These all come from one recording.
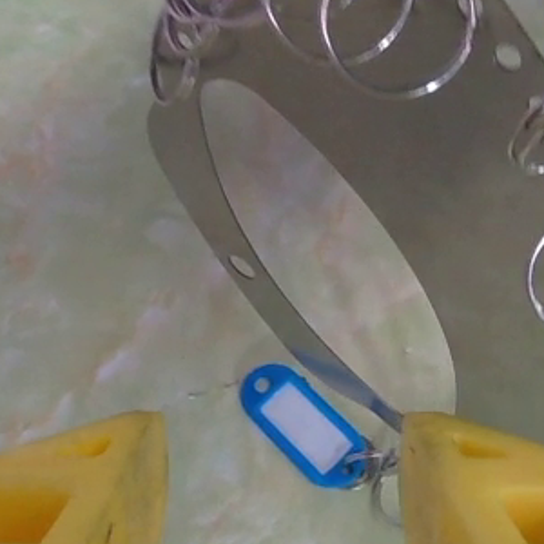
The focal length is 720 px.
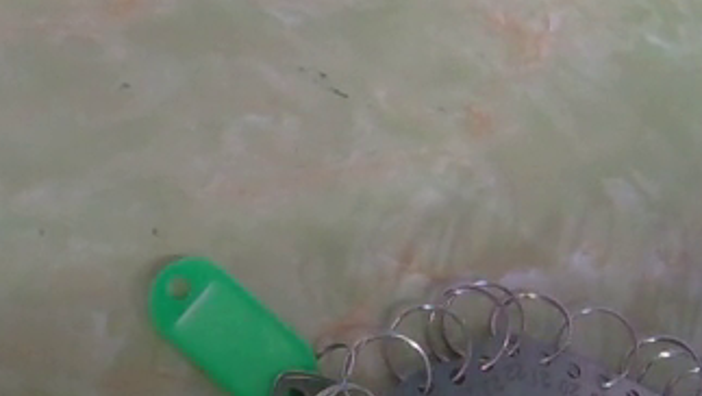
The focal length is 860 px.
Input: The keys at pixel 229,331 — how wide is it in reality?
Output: Approx. 0.9 inches
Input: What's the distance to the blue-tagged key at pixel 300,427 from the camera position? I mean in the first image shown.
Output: Approx. 9.4 inches
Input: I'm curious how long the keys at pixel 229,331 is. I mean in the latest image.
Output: Approx. 1.6 inches
